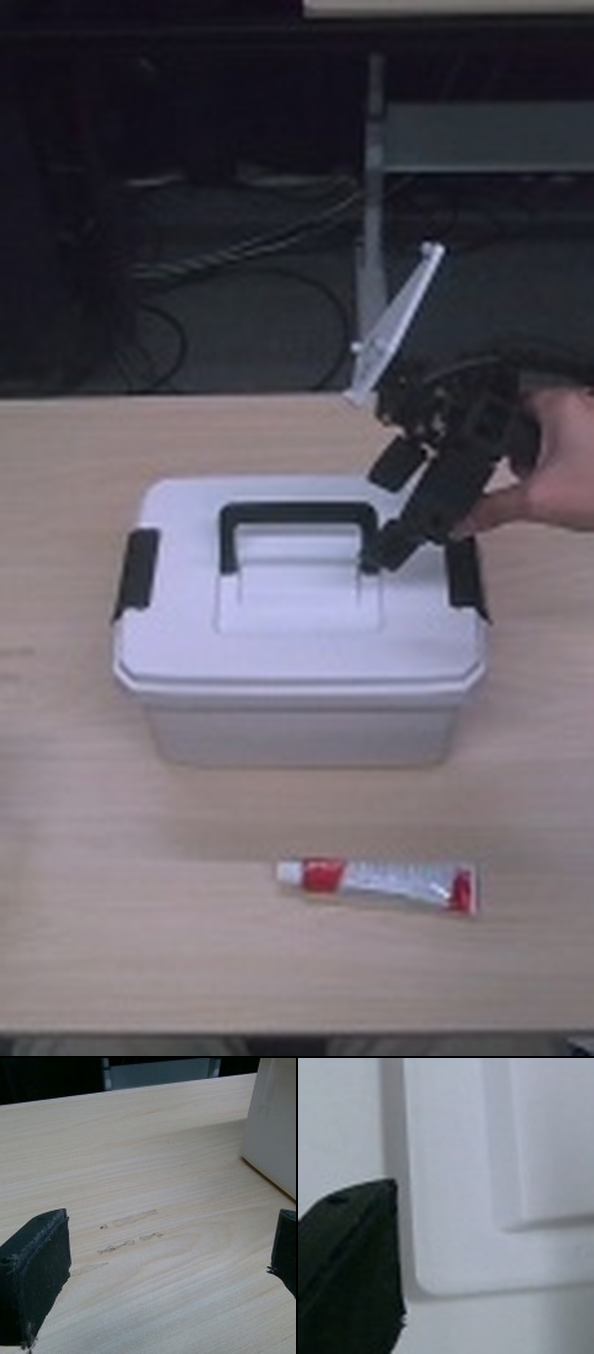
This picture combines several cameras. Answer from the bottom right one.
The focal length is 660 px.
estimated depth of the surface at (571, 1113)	15.6 centimeters
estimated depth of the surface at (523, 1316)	15.0 centimeters
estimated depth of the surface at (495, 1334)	15.1 centimeters
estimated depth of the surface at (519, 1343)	15.0 centimeters
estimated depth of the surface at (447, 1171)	16.3 centimeters
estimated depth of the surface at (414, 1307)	15.6 centimeters
